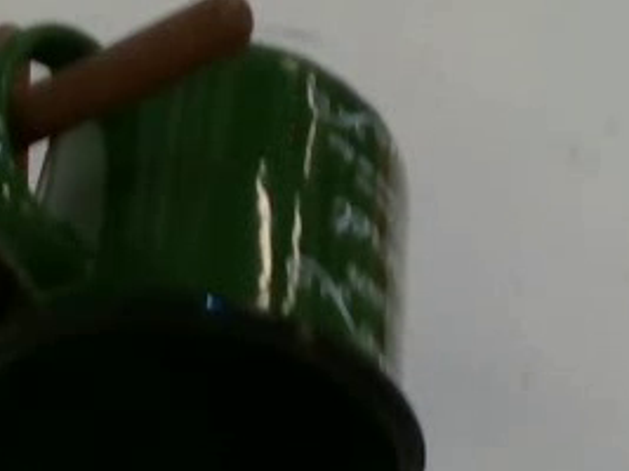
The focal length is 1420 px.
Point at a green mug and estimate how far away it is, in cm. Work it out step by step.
Pixel: (189, 406)
Edge pixels: (26, 303), (395, 293)
Apparent size = √((395 - 26)² + (303 - 293)²) = 369 px
Real size ≈ 7.1 cm
Distance from the camera = focal length × real size / apparent size = 1420 × 7.1 / 369 = 27.3 cm
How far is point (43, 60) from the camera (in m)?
0.268
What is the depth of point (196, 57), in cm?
22.9
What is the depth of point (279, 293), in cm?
25.1
